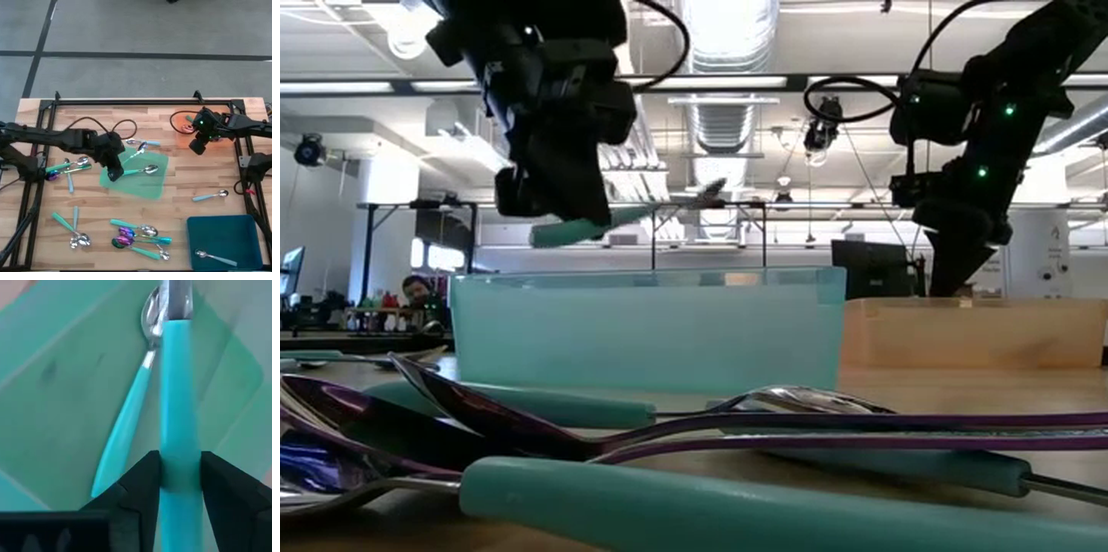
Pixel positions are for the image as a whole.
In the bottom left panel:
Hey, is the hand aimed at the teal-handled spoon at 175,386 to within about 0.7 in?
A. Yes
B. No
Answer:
B
